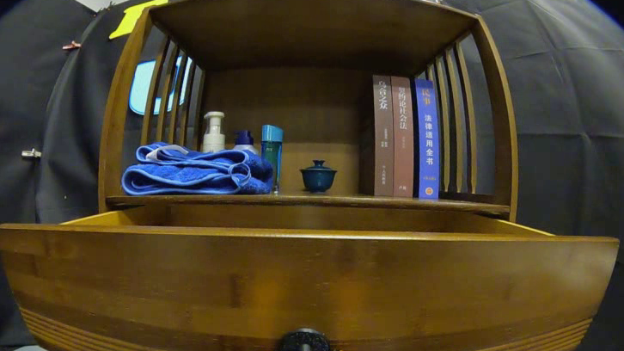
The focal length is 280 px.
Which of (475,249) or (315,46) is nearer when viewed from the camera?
(475,249)

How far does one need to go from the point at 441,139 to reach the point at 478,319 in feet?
1.465

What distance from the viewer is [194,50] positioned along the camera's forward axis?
53.6 centimetres

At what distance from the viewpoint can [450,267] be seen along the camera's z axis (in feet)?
0.409

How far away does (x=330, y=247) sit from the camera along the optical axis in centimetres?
12.4

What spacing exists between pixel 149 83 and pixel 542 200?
1.471 meters

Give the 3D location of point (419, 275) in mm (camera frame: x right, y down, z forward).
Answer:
(54, 54, 124)

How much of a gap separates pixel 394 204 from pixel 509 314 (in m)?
0.188

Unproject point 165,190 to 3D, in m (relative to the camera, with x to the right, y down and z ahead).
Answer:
(-0.176, 0.012, 0.309)

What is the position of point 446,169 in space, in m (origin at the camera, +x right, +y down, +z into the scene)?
(0.247, -0.023, 0.483)

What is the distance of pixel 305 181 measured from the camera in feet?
1.795

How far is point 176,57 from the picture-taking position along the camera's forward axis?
0.473 metres

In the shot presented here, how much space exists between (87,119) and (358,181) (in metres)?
1.193

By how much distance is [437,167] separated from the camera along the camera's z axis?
0.488m

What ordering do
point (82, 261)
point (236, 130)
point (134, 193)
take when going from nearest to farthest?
1. point (82, 261)
2. point (134, 193)
3. point (236, 130)

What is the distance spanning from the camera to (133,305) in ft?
0.392

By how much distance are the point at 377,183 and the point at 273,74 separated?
41.8 cm

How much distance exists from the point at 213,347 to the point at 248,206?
21.4 centimetres

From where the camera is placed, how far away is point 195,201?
0.296m

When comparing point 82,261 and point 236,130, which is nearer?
point 82,261

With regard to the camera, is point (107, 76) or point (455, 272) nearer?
point (455, 272)

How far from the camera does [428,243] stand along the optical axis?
4.91 inches

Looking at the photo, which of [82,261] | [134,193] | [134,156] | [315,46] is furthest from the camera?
[134,156]
